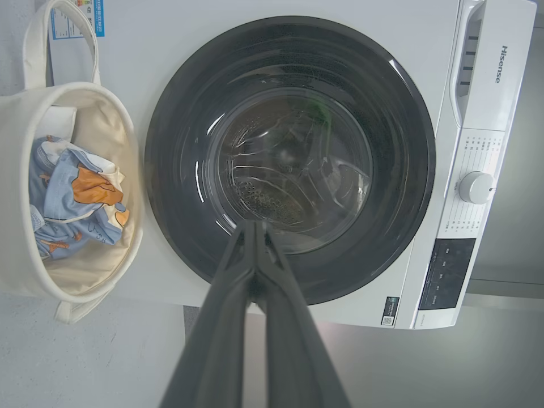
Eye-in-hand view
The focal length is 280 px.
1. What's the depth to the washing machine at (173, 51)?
Roughly 0.472 meters.
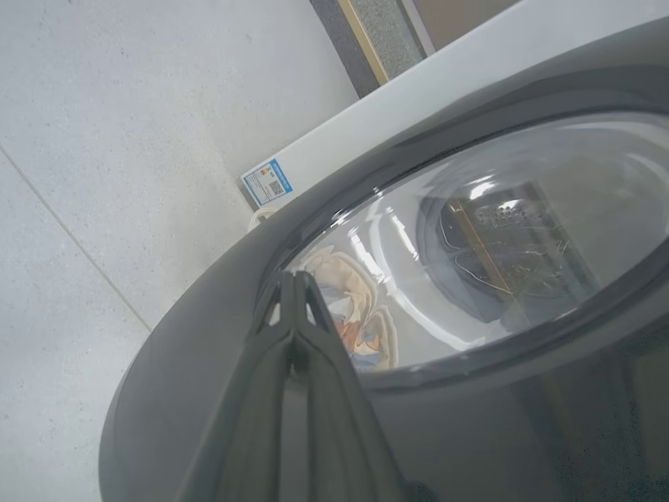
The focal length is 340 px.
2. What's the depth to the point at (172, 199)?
Roughly 0.667 meters.
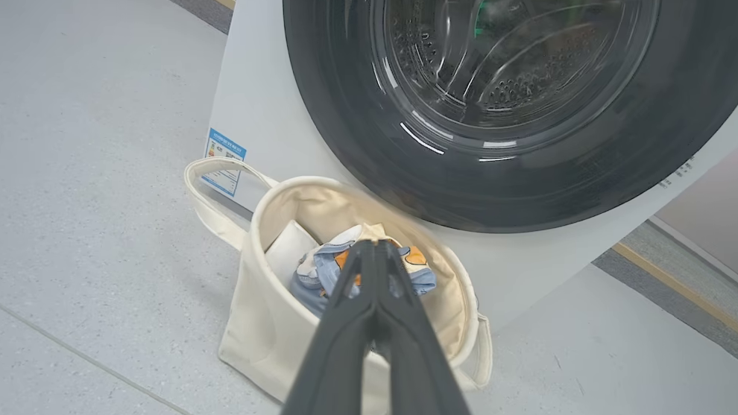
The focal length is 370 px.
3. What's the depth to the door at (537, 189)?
Roughly 0.449 meters.
